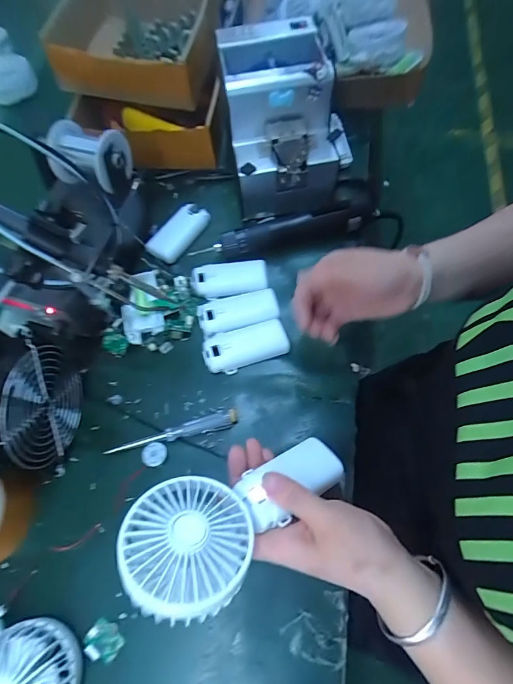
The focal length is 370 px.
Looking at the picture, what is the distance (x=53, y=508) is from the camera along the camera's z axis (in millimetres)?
376

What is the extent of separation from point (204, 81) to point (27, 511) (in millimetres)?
714

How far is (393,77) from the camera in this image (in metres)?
0.589

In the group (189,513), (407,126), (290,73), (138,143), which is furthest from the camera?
(407,126)

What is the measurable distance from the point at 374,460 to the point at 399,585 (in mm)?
179

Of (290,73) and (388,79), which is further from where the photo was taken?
(388,79)

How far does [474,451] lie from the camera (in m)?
0.264

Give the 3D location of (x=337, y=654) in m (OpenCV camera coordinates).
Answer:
(0.068, 0.262, 0.311)

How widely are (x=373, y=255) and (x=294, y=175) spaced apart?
6.77 inches

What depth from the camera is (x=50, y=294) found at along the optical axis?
38.4 centimetres

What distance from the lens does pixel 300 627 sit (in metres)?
0.321

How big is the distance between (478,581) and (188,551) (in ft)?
0.617

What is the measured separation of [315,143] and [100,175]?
0.256 meters

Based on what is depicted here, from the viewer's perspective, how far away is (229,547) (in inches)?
9.75

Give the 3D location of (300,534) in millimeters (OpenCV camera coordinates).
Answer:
(32, 140, 270)

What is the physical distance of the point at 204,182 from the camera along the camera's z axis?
54.3 cm

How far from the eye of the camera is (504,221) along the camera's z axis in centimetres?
37.8

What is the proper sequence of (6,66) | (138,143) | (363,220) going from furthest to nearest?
(6,66) > (138,143) > (363,220)

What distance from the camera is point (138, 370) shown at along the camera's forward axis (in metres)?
0.430

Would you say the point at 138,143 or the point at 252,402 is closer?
the point at 252,402

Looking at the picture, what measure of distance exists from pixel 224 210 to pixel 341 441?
350mm

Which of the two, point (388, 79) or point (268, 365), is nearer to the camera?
point (268, 365)

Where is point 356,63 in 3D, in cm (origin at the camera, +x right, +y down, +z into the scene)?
(16.3, -45.5, 60.7)
